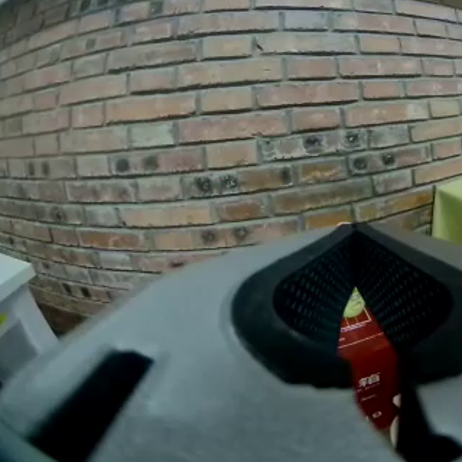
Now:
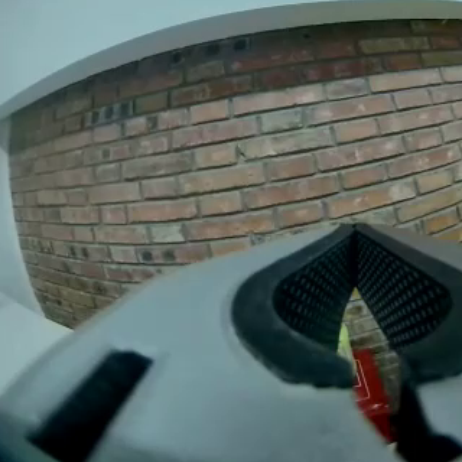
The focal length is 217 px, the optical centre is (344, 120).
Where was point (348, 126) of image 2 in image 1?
[372, 38]
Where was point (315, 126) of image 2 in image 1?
[340, 31]
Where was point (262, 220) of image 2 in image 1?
[272, 121]
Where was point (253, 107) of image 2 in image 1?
[277, 2]
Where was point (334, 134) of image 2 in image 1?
[358, 43]
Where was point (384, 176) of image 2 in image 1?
[402, 93]
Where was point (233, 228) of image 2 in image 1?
[237, 129]
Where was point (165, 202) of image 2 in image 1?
[156, 97]
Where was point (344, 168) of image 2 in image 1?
[365, 77]
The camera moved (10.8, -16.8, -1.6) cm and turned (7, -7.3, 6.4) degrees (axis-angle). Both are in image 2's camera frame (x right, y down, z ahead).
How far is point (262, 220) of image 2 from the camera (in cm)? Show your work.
Match in image 1: (272, 121)
Lens distortion: too large to triangulate
Depth by eye ~ 47.7 cm
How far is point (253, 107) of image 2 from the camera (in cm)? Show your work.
Match in image 1: (277, 2)
Lens distortion: too large to triangulate
Depth by eye ~ 52.3 cm
